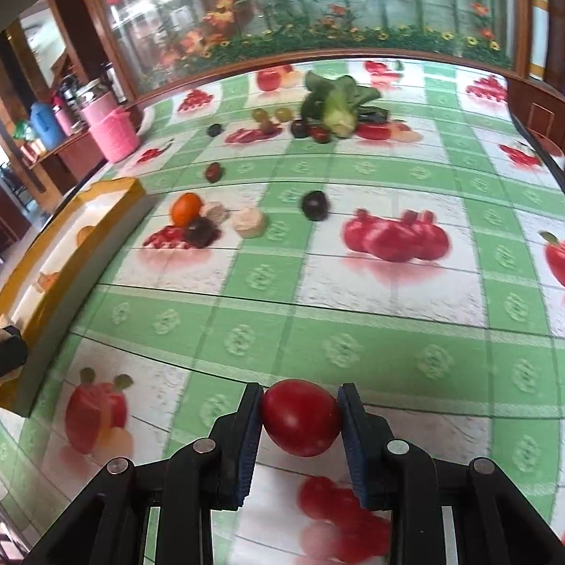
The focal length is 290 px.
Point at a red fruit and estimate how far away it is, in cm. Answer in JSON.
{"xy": [300, 413], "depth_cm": 10.0}
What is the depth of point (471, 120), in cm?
31.5
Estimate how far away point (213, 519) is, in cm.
13.4
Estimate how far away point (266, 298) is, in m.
0.206
